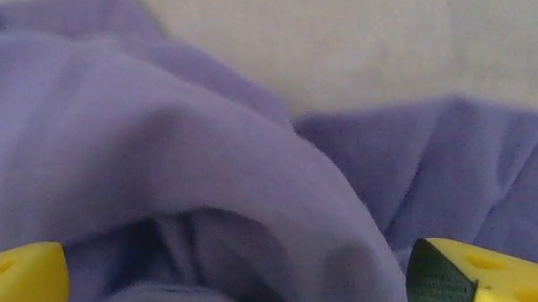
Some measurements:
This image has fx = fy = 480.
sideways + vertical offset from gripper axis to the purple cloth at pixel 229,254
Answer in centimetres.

left by 0.2 / down by 3.0

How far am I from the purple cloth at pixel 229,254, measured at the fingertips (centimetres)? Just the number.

4.5

